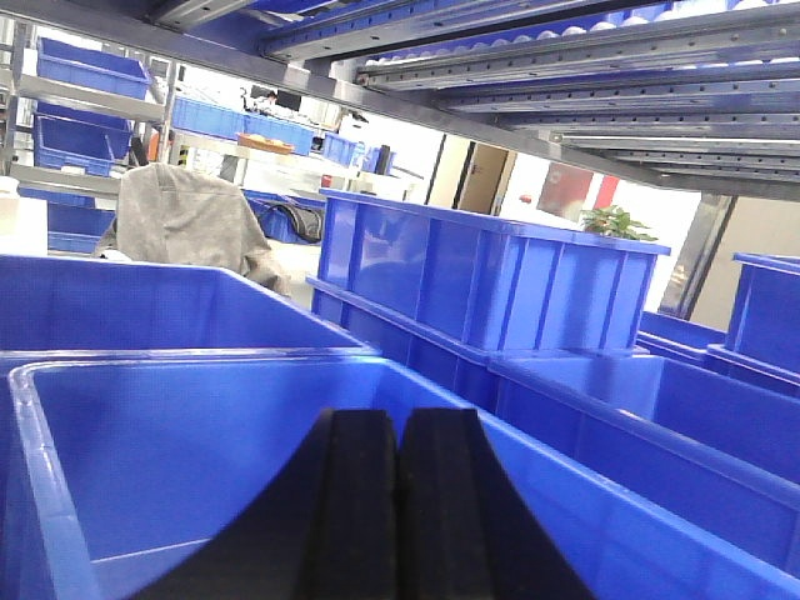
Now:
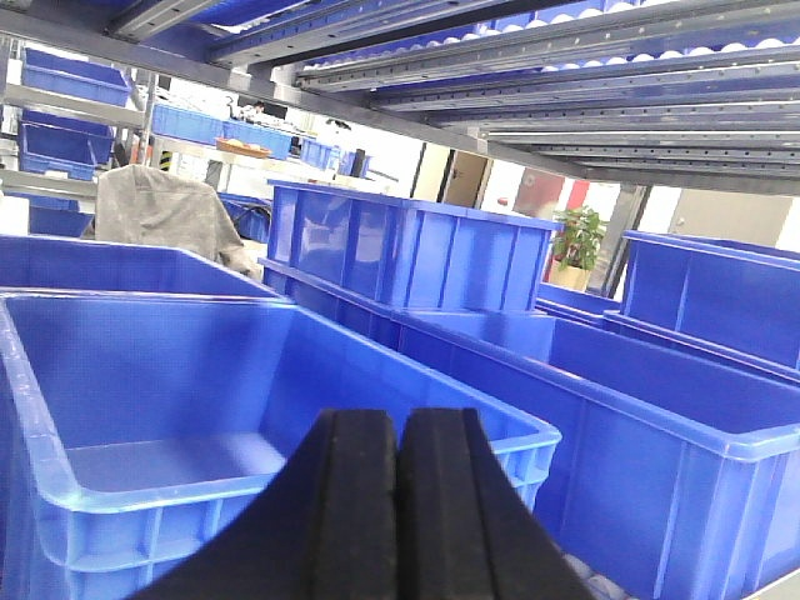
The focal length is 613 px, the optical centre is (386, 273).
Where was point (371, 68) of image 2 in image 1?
[459, 63]
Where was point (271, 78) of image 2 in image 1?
[330, 74]
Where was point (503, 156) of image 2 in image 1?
[570, 160]
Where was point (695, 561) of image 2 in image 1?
out of view
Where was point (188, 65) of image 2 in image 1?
[238, 58]
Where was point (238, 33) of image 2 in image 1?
[299, 21]
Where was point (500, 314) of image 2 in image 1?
[603, 356]
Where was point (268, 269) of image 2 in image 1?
[319, 291]
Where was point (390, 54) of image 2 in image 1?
[486, 47]
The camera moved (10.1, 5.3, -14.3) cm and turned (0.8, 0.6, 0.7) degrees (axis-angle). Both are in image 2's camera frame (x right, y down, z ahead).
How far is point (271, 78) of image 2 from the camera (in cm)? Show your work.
Match in image 1: (330, 74)
Lens distortion: small
Without the rotation = (330, 74) rotated by (-0.8, -0.6, -0.7) degrees = (321, 84)
Disparity in x = 321 - 271 = 50 px
Pixels from centre = 321 - 386 = -65 px
Depth = (focal length * move right - pixels from centre * move ahead) / disparity = (613 * 10.1 - (-65) * (-14.3)) / 50 = (6191.3 - 929.5) / 50 = 5261.8 / 50 = 105.2 cm
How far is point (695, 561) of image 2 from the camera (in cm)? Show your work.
Match in image 1: out of view, so can't triangulate
Depth ~ 49.8 cm
